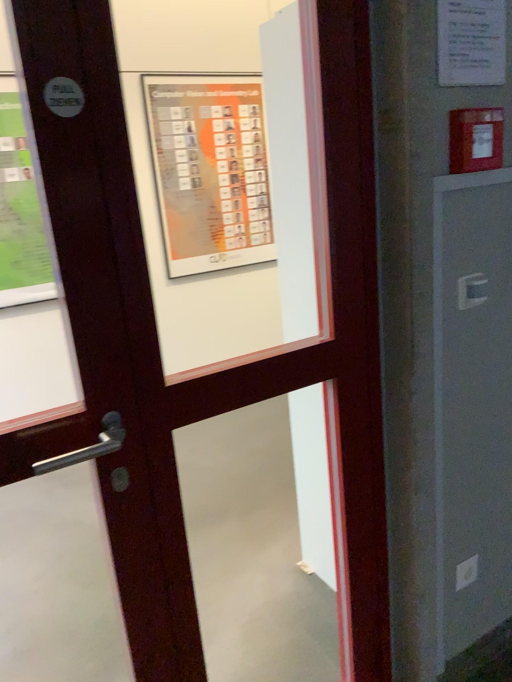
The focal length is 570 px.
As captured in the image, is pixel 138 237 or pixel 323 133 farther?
pixel 323 133

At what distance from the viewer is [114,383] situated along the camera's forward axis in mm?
1020

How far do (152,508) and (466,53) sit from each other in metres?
1.18

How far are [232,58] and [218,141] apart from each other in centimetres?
54

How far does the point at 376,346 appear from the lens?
4.43 ft

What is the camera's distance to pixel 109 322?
99 cm

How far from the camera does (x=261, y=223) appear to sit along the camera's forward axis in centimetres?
430

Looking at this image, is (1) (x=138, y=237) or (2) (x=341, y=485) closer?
(1) (x=138, y=237)

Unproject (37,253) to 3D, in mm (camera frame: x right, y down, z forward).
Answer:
(-1330, -492, 3479)

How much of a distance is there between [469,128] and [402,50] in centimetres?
24

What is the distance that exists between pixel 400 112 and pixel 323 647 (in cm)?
159

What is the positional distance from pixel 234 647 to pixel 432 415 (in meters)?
1.07

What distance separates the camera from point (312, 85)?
1.15m

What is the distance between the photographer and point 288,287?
6.08 feet

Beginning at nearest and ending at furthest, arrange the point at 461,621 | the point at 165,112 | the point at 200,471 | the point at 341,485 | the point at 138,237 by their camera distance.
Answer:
1. the point at 138,237
2. the point at 341,485
3. the point at 461,621
4. the point at 200,471
5. the point at 165,112

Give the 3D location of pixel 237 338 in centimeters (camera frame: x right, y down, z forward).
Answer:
(-13, 4, 436)

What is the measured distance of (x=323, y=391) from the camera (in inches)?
51.8

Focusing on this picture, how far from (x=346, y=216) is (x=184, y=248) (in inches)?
110

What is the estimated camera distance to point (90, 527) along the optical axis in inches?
99.6

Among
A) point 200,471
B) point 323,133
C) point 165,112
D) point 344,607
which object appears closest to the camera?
point 323,133

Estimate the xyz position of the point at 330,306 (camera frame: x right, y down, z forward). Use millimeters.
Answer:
(165, -59, 1241)

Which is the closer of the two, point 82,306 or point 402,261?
point 82,306

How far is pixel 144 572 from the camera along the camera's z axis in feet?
3.67
